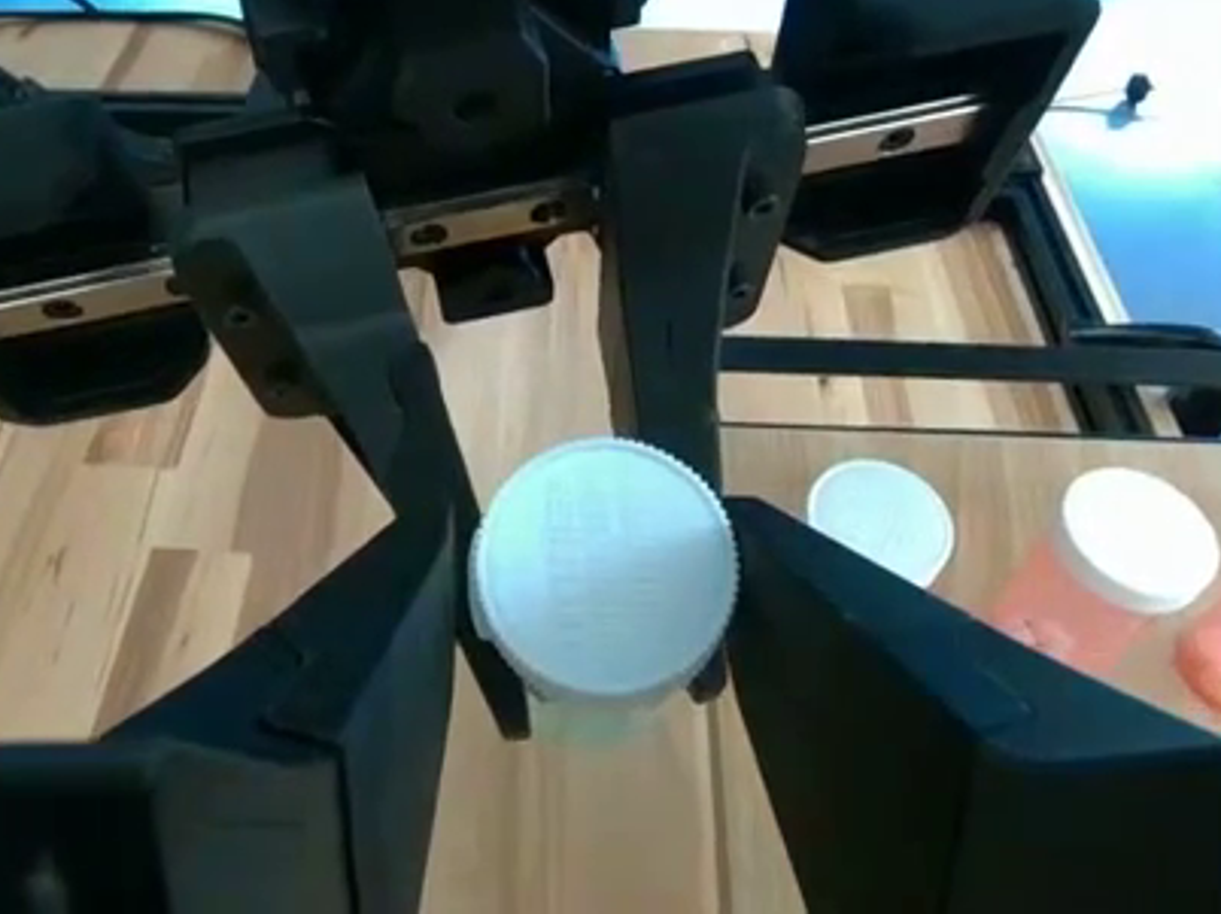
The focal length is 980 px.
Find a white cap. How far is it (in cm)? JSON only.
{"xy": [602, 566], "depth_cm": 9.7}
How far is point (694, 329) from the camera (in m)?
0.145
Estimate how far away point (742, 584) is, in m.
0.095
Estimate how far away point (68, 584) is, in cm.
40.2
